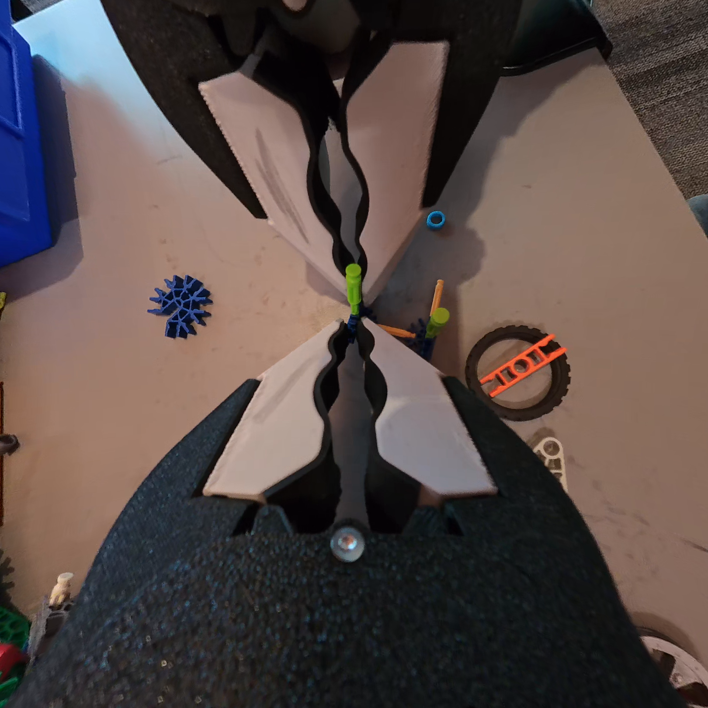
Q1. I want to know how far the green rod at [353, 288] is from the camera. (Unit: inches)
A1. 5.0in

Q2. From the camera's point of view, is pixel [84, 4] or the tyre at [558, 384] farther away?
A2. Pixel [84, 4]

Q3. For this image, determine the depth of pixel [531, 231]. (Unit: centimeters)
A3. 15.5cm

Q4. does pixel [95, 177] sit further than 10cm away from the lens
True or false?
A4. True

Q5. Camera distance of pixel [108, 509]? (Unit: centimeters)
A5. 16.5cm

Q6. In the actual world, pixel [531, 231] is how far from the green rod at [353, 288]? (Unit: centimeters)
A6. 10.3cm

